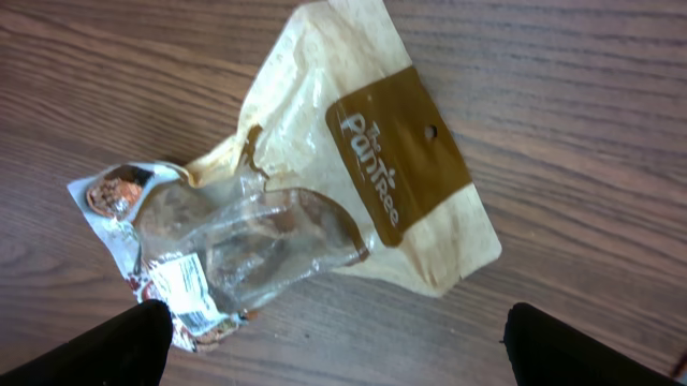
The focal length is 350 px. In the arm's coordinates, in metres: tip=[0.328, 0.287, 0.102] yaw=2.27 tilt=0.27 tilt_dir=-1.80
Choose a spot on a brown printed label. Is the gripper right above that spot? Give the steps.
Brown printed label: pixel (399, 153)
Where the gripper would land: (364, 240)
Offset right in the picture ≈ 0.014 m
Offset up in the picture ≈ 0.037 m
Picture right, in the arm's axes = (cos(yaw), sin(yaw)) = (cos(2.27), sin(2.27)) = (-0.644, 0.765)
Picture up, in the arm's axes = (-sin(yaw), cos(yaw)) = (-0.765, -0.644)
Move = offset right × picture right + offset up × picture up = 0.014 × (-0.644, 0.765) + 0.037 × (-0.765, -0.644) = (-0.037, -0.013) m
New position = tip + move = (0.328, 0.287) + (-0.037, -0.013) = (0.291, 0.274) m
Length of the move = √((-0.037)² + (-0.013)²) = 0.039 m
Lined up (within 0.02 m)? 0.039 ≥ 0.02, so no
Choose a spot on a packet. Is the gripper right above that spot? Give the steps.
Packet: pixel (333, 191)
Where the gripper would land: (364, 240)
Offset right in the picture ≈ -0.016 m
Offset up in the picture ≈ 0.020 m
Picture right, in the arm's axes = (cos(yaw), sin(yaw)) = (cos(2.27), sin(2.27)) = (-0.644, 0.765)
Picture up, in the arm's axes = (-sin(yaw), cos(yaw)) = (-0.765, -0.644)
Move = offset right × picture right + offset up × picture up = -0.016 × (-0.644, 0.765) + 0.020 × (-0.765, -0.644) = (-0.005, -0.025) m
New position = tip + move = (0.328, 0.287) + (-0.005, -0.025) = (0.323, 0.262) m
Length of the move = √((-0.005)² + (-0.025)²) = 0.025 m
Lined up (within 0.02 m)? 0.025 ≥ 0.02, so no
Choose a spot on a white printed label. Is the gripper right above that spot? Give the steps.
White printed label: pixel (177, 275)
Where the gripper would land: (364, 240)
Offset right in the picture ≈ -0.106 m
Offset up in the picture ≈ -0.034 m
Picture right, in the arm's axes = (cos(yaw), sin(yaw)) = (cos(2.27), sin(2.27)) = (-0.644, 0.765)
Picture up, in the arm's axes = (-sin(yaw), cos(yaw)) = (-0.765, -0.644)
Move = offset right × picture right + offset up × picture up = -0.106 × (-0.644, 0.765) + (-0.034) × (-0.765, -0.644) = (0.094, -0.059) m
New position = tip + move = (0.328, 0.287) + (0.094, -0.059) = (0.422, 0.228) m
Length of the move = √(0.094² + (-0.059)²) = 0.111 m
Lined up (within 0.02 m)? 0.111 ≥ 0.02, so no
